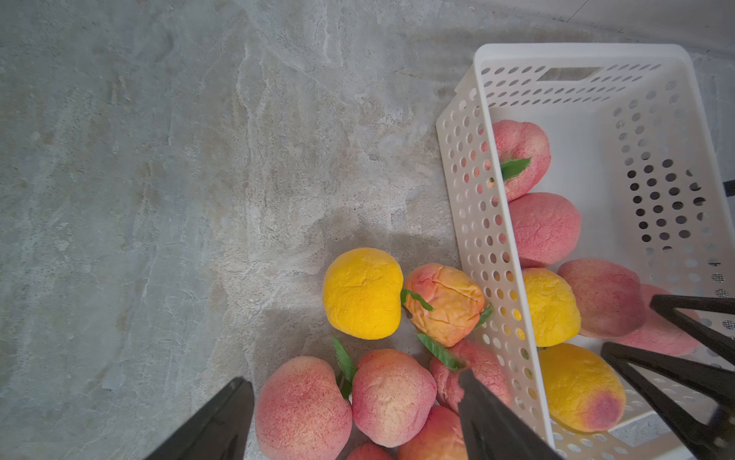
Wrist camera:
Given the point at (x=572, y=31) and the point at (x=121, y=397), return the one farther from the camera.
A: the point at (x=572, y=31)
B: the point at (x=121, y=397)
A
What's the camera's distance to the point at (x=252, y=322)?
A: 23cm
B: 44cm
A
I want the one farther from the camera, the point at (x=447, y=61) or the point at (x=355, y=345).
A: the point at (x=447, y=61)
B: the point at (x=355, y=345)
A
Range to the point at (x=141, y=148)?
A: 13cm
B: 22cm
B
